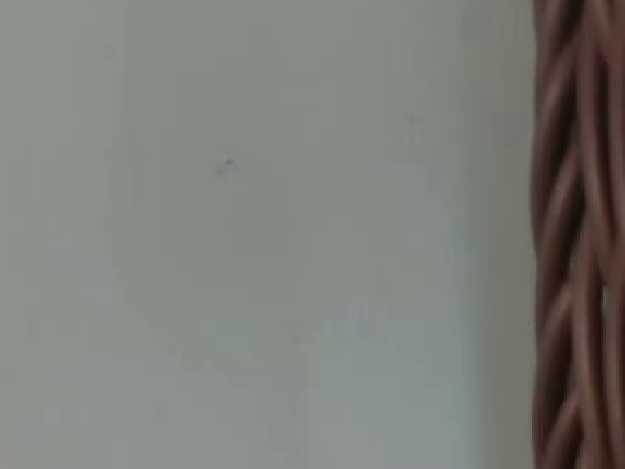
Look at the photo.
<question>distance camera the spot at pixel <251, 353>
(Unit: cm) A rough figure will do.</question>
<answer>26</answer>
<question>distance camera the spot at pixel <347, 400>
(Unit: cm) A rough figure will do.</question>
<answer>27</answer>
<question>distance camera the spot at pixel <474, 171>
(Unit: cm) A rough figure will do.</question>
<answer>28</answer>
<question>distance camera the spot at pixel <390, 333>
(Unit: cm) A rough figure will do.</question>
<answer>27</answer>
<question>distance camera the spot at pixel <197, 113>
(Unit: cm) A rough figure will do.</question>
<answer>25</answer>
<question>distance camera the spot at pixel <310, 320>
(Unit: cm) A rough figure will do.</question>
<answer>26</answer>
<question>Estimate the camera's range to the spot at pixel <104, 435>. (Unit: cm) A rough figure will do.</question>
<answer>25</answer>
